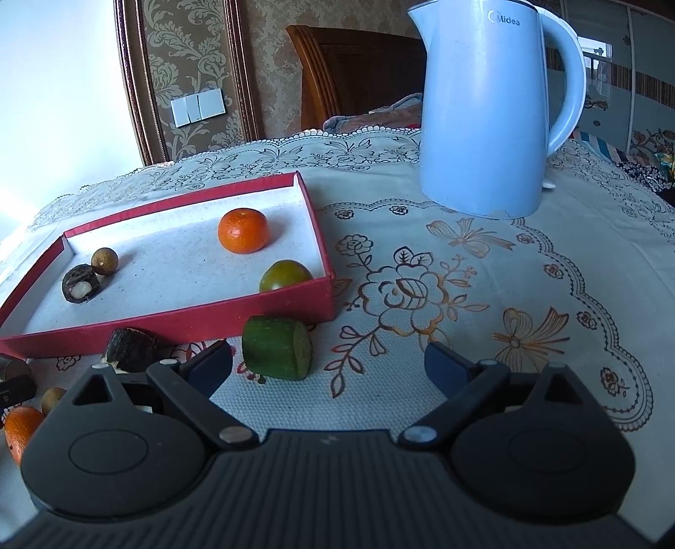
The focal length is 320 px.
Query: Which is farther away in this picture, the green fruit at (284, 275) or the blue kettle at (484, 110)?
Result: It would be the blue kettle.
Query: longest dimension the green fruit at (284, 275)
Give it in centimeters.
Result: Best guess, 2.8 centimeters.
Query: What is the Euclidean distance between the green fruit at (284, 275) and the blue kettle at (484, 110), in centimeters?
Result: Roughly 23.2 centimeters.
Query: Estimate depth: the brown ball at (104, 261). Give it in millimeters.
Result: Somewhere near 249 millimeters.
